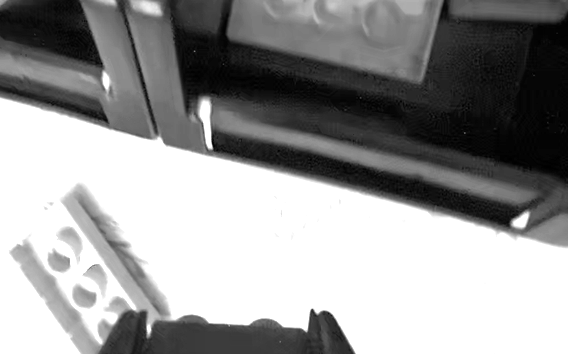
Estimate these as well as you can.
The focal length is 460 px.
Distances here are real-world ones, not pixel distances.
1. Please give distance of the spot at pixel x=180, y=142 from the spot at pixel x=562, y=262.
Approx. 13.8 cm.
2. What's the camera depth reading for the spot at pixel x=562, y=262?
Approx. 17.9 cm.
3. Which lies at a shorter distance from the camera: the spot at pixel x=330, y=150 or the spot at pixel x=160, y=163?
The spot at pixel x=330, y=150.
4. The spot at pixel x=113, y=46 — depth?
Approx. 10.2 cm.
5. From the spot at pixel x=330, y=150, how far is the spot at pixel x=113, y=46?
Approx. 6.4 cm.
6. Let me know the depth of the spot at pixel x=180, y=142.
Approx. 13.9 cm.
